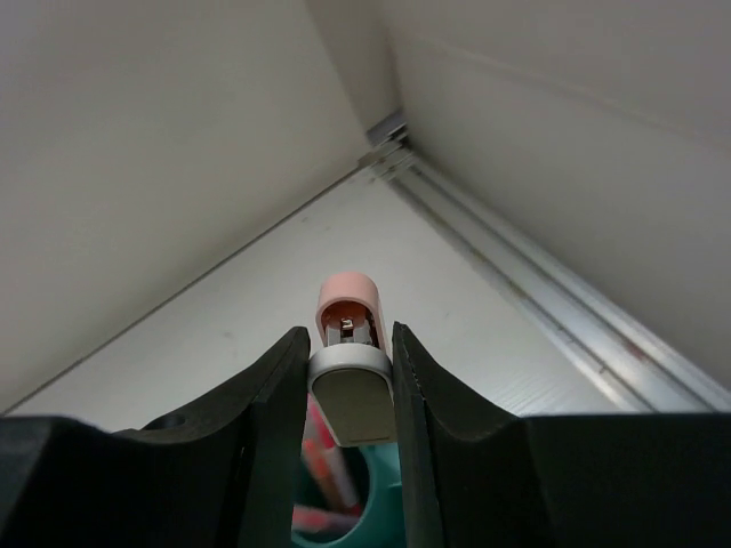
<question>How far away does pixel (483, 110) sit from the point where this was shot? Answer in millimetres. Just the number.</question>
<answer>444</answer>
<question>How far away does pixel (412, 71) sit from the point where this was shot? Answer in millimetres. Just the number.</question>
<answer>541</answer>
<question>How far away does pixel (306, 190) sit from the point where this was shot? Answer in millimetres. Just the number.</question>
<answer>623</answer>
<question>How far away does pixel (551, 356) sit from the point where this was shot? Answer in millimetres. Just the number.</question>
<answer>369</answer>
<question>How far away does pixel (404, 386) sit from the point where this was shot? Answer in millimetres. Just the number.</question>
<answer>94</answer>
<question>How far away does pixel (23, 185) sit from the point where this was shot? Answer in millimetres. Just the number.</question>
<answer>466</answer>
